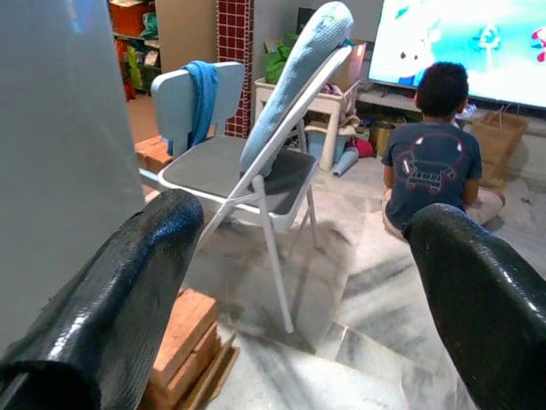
Of point x=145, y=356 and point x=344, y=239, nearest the camera position is point x=145, y=356.
In terms of distance to the camera, between point x=420, y=134 and point x=333, y=386 the larger belongs to point x=420, y=134.
With point x=531, y=274 set to zero depth, point x=126, y=131 sits at 504 millimeters.
The actual distance between point x=420, y=134 and point x=344, y=239 is close to 487 millimeters.
